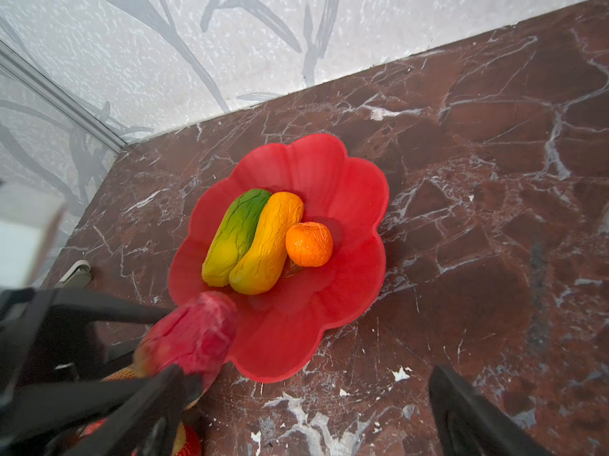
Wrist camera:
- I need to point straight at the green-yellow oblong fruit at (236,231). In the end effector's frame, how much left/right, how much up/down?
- 7.5 cm left, then 4.8 cm down.
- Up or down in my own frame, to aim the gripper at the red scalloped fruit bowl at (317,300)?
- Down.
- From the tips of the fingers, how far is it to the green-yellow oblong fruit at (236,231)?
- 22.0 cm.
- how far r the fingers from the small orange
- 15.7 cm.
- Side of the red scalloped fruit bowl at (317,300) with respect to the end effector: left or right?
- Right.
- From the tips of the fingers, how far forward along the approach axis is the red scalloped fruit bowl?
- 13.9 cm.
